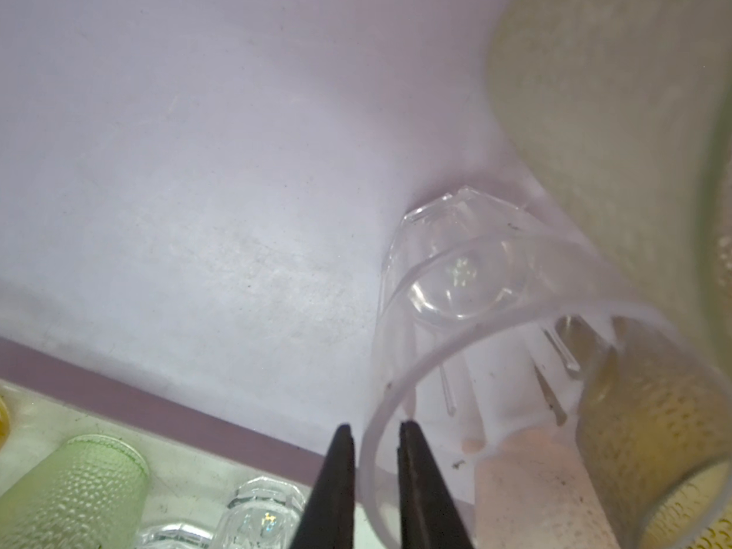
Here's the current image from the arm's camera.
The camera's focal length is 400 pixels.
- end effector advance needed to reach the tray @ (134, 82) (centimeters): 8.0
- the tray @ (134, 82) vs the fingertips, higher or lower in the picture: higher
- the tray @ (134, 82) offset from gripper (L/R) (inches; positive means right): -3.4
